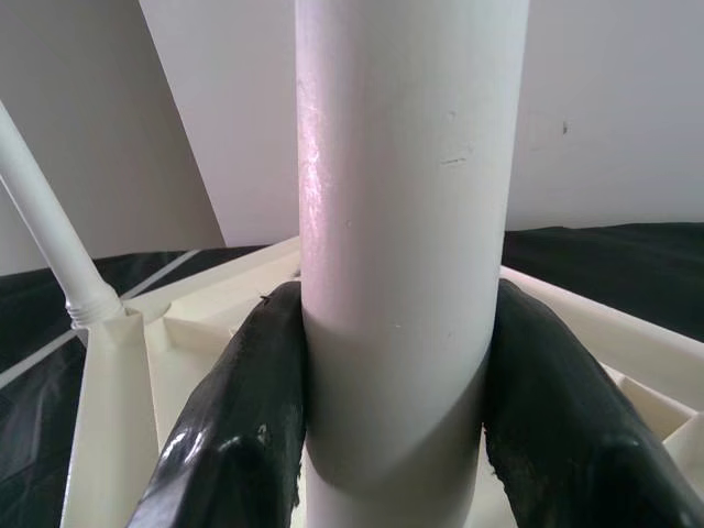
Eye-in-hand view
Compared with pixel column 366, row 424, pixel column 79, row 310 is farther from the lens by 15.5 inches.
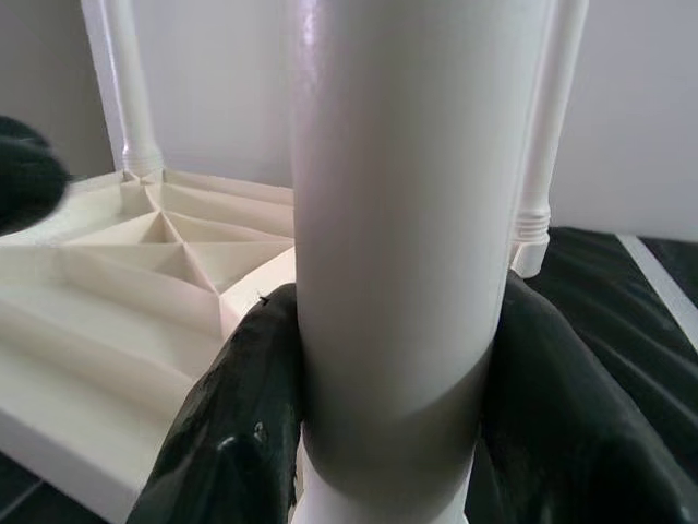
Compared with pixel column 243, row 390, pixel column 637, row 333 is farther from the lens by 11.9 inches.
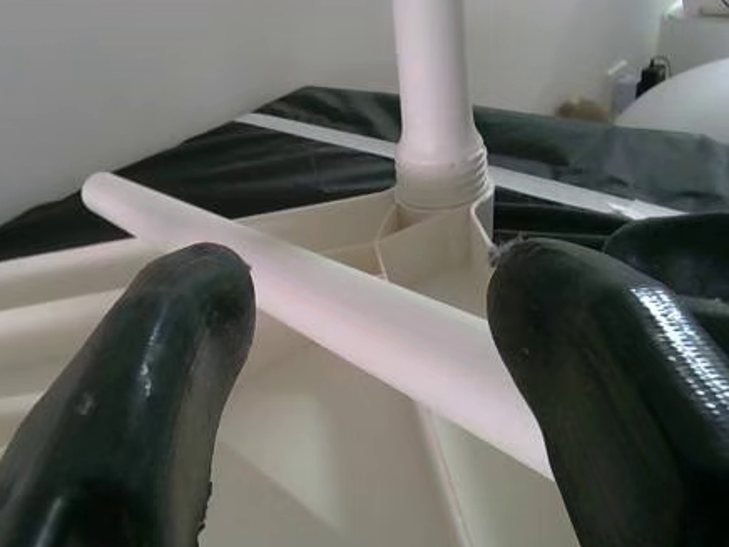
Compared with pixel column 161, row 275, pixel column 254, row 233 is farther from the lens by 7.4 inches.
